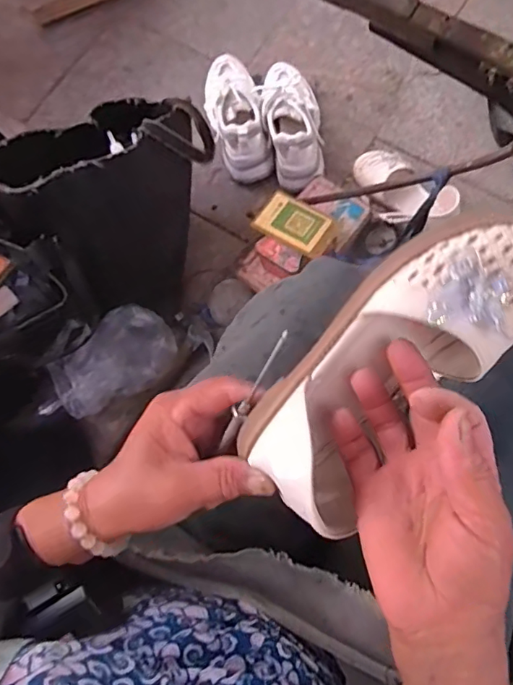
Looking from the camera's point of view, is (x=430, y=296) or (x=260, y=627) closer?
(x=430, y=296)

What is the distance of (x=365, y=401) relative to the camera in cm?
27.5

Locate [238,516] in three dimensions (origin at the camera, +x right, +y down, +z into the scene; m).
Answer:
(-0.012, 0.145, 0.421)

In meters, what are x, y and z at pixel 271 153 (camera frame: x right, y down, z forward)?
(0.032, -0.302, 0.870)

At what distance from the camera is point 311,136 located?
2.698 ft

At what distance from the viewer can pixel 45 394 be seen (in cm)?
78.1

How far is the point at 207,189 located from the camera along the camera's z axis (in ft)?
3.015

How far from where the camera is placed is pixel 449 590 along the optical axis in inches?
8.64

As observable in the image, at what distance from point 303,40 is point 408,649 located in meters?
1.019

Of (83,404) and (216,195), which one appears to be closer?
(83,404)

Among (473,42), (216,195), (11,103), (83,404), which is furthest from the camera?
(11,103)

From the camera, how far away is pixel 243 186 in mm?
905

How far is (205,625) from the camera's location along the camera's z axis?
317 millimetres

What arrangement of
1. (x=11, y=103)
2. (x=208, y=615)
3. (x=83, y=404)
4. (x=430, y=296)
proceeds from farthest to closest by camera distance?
(x=11, y=103)
(x=83, y=404)
(x=208, y=615)
(x=430, y=296)

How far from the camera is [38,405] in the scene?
780 mm

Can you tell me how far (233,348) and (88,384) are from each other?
15.72 inches

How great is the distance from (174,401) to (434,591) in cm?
17.1

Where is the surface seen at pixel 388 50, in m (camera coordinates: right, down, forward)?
(0.241, -0.511, 0.929)

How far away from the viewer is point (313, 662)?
1.031 feet

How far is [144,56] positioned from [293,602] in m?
1.005

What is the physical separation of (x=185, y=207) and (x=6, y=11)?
0.613m

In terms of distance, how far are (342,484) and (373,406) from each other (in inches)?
2.57

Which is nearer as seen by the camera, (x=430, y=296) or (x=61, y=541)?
(x=430, y=296)
